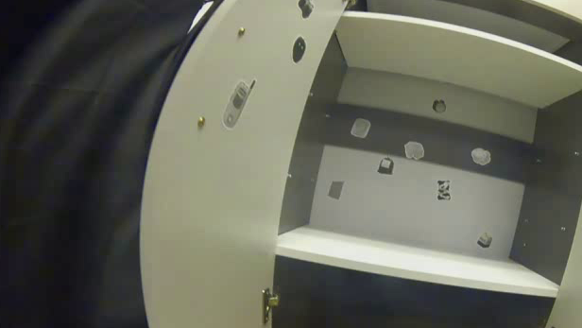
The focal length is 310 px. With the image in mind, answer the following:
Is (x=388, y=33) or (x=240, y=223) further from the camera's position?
(x=388, y=33)

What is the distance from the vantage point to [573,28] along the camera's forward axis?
0.377 m

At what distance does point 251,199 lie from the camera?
1.124ft

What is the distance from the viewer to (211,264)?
0.878ft

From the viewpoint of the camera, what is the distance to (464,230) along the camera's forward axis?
0.588m

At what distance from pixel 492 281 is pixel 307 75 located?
1.431 ft

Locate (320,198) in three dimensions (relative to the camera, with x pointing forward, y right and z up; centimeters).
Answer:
(69.7, 6.9, -8.9)

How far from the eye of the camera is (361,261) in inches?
15.57

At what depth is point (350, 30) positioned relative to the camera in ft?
1.724

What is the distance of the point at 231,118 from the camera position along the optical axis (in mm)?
278

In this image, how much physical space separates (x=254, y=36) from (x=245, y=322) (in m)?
0.354

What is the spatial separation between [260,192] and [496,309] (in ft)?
1.920

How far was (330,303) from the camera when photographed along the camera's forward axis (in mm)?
576

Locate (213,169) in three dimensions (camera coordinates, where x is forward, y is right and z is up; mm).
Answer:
(265, -69, -2)

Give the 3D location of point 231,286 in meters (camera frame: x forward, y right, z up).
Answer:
(0.304, -0.073, -0.141)

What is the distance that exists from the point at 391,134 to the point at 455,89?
0.697 ft

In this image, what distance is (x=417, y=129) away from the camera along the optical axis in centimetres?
66.1

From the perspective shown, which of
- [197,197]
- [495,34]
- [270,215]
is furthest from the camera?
[495,34]

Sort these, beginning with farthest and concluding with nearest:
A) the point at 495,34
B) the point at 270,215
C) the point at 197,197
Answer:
the point at 495,34, the point at 270,215, the point at 197,197

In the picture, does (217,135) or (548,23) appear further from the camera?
(548,23)

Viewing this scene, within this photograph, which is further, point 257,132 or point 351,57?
point 351,57

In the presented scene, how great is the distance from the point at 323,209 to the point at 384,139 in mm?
230

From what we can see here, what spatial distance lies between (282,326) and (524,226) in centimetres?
57.2
